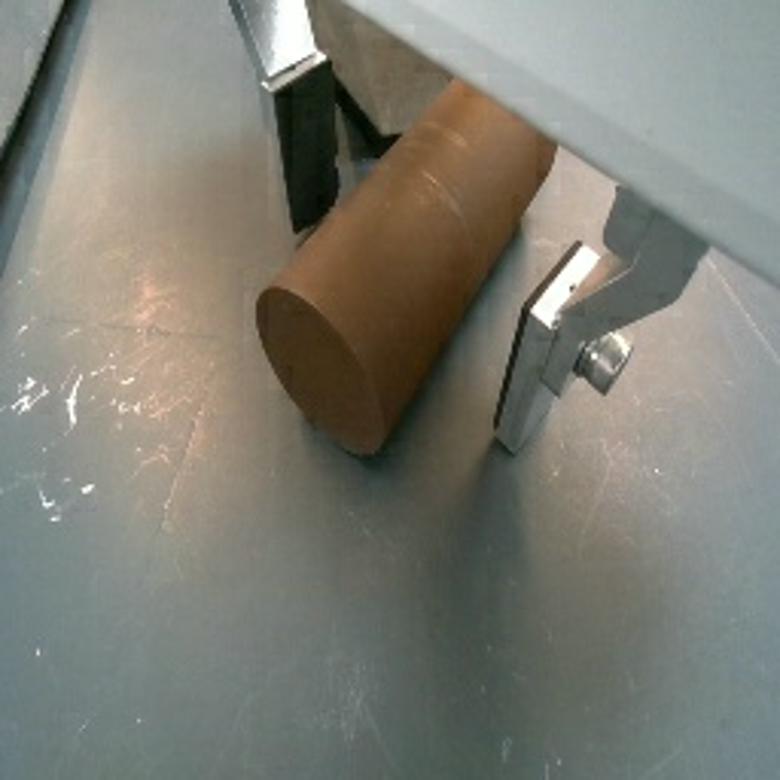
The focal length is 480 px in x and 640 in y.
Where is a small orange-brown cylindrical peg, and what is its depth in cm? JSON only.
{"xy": [358, 318], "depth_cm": 10.2}
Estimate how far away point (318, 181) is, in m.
0.178
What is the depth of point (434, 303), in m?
0.115
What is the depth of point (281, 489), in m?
0.125
